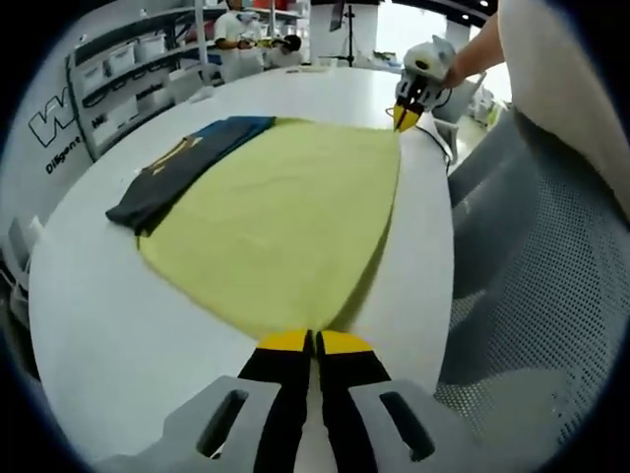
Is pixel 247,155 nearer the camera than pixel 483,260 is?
No.
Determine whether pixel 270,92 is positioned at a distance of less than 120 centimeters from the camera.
Yes.
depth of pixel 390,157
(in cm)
Looks like 29.5 centimeters.
